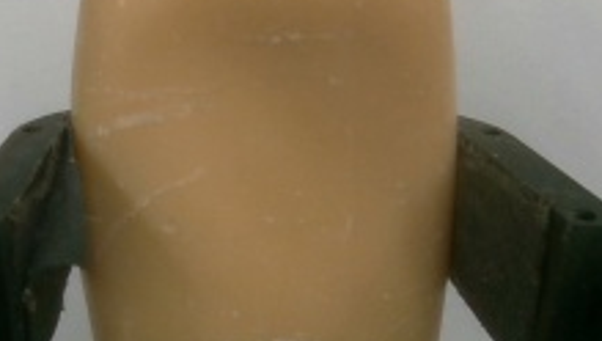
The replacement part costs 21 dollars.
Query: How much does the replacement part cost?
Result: The replacement part costs 21 dollars.
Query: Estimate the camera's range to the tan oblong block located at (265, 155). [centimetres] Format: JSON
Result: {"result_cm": 7.6}
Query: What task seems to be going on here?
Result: Gripping a tan object.
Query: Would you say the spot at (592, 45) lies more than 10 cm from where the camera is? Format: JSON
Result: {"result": true}
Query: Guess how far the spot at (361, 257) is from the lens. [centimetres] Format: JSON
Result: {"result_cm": 8.1}
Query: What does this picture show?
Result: A smooth tan object sits between two dark gripper fingers in front of a plain pale grey background.
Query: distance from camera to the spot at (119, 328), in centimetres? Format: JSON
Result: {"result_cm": 8.1}
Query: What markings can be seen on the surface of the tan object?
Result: It has several pale scratches and small light specks.
